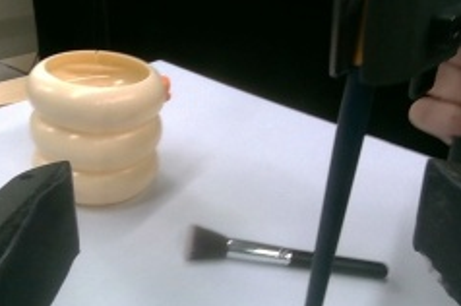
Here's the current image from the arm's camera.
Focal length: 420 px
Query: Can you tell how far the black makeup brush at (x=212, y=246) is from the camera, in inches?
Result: 11.6 inches
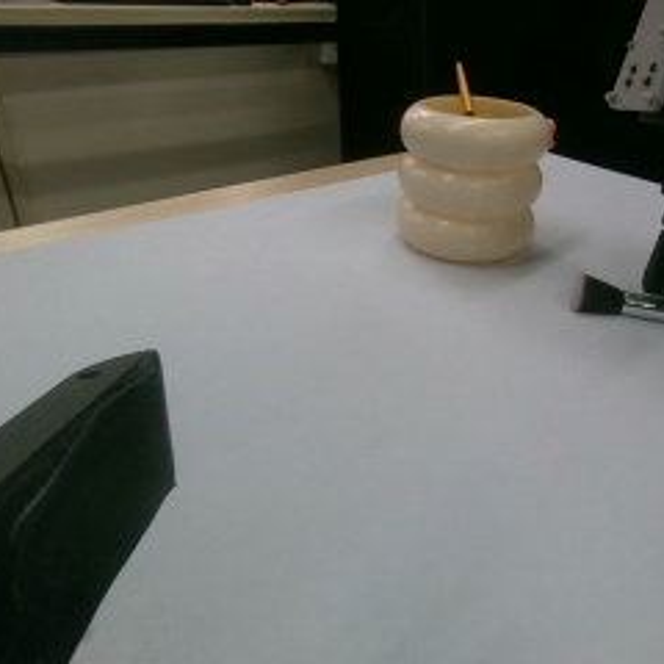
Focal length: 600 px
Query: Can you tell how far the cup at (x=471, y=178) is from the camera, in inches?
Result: 15.5 inches
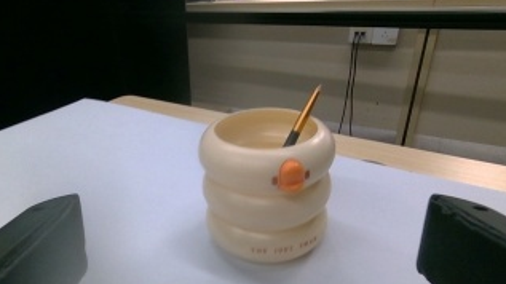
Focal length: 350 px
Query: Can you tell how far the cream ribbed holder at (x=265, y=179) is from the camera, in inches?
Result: 9.1 inches
